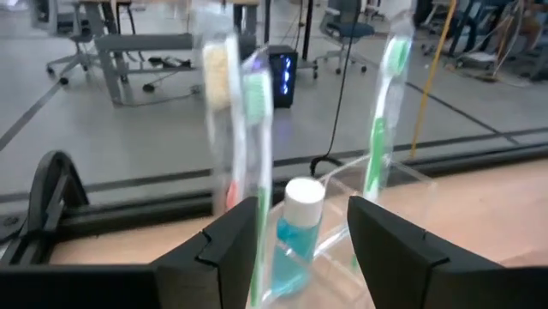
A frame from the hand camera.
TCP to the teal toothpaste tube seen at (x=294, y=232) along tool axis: 4.4 cm
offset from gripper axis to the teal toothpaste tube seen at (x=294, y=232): right: 0.1 cm, down: 4.3 cm
